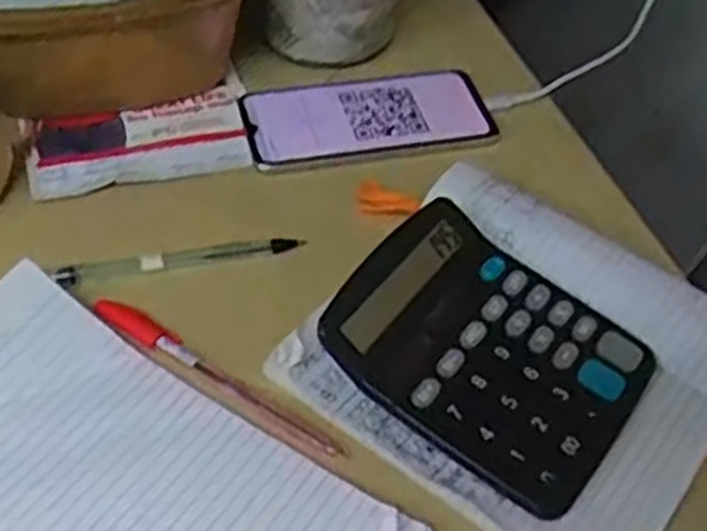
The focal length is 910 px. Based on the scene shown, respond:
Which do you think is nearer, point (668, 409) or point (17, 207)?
point (668, 409)

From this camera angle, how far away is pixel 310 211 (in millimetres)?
539

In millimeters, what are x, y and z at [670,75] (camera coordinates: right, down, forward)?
(356, -213, 1024)

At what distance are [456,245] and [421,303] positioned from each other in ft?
0.148

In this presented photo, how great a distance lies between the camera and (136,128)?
22.77 inches

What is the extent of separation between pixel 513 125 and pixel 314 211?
148mm

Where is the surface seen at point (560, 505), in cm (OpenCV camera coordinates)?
(9.3, 10.7, 40.8)

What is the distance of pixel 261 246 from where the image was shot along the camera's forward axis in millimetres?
511

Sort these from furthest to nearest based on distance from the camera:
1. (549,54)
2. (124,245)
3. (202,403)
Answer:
(549,54) → (124,245) → (202,403)

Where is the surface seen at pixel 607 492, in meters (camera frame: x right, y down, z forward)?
(0.116, 0.104, 0.416)

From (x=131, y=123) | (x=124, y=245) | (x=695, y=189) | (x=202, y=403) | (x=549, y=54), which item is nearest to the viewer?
(x=202, y=403)

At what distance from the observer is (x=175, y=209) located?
21.22 inches

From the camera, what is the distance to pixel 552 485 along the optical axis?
411 millimetres

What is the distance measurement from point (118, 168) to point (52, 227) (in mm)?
60

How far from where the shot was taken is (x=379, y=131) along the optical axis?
583mm

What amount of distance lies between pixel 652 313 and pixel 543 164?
0.463 feet

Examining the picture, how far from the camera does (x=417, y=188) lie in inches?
21.11

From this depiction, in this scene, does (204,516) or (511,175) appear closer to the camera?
(204,516)

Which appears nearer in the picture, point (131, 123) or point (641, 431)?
point (641, 431)

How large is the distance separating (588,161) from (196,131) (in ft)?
0.810

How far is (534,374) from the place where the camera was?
0.445 m

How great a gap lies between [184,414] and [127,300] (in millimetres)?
79

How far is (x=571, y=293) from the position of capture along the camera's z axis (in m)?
0.484
